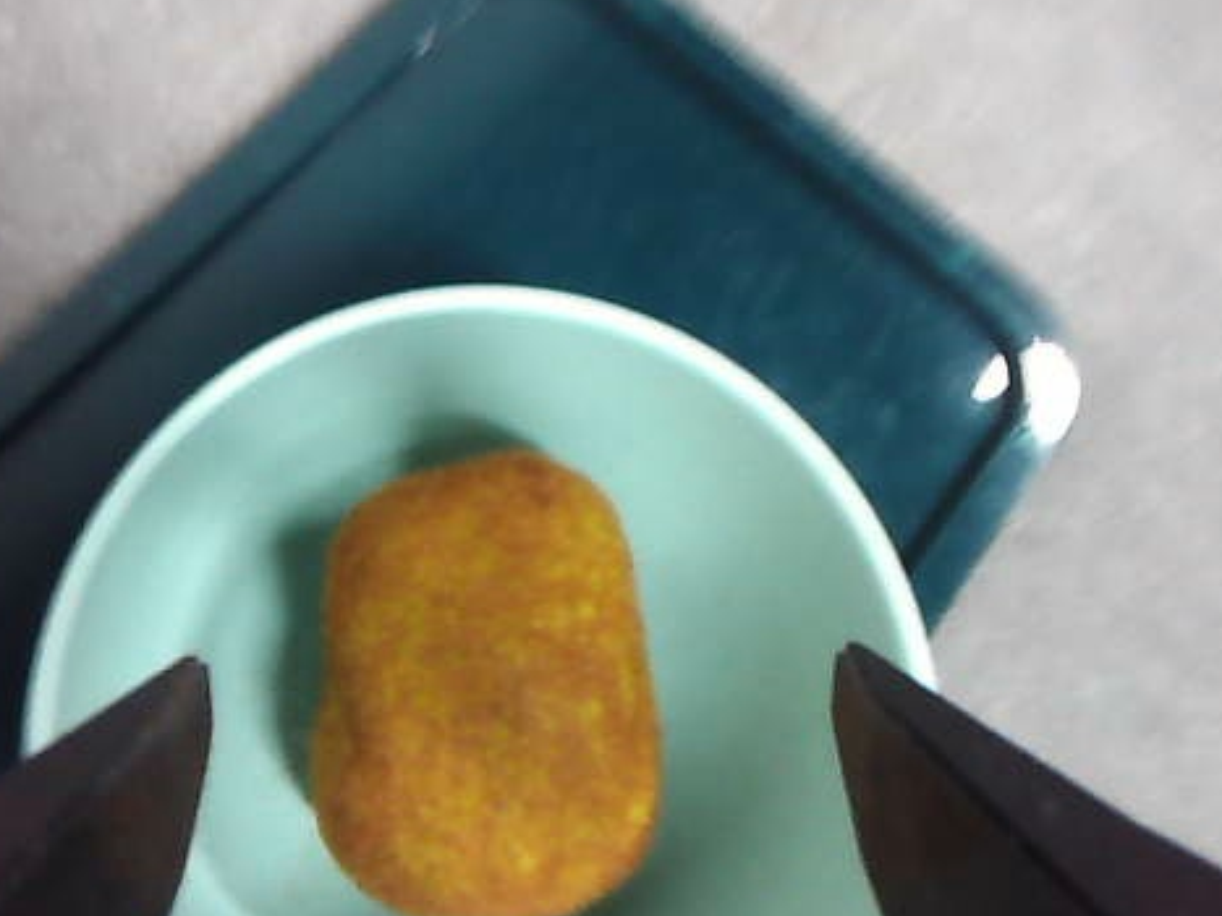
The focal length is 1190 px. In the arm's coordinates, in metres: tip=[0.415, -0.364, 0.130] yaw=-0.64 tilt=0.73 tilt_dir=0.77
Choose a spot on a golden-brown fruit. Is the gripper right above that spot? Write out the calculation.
Golden-brown fruit: pixel (488, 723)
Going straight down, the gripper lands at: (488, 727)
Offset right in the picture ≈ 0.000 m
Offset up in the picture ≈ 0.000 m
Picture right, in the arm's axes = (cos(yaw), sin(yaw)) = (cos(-0.64), sin(-0.64)) = (0.802, -0.597)
Picture up, in the arm's axes = (-sin(yaw), cos(yaw)) = (0.597, 0.802)
Move = offset right × picture right + offset up × picture up = 0.000 × (0.802, -0.597) + 0.000 × (0.597, 0.802) = (0.000, 0.000) m
Goal = tip + move = (0.415, -0.364) + (0.000, 0.000) = (0.415, -0.364) m
Distance to move = √(0.000² + 0.000²) = 0.000 m
Lined up (within 0.02 m)? 0.000 < 0.02, so yes
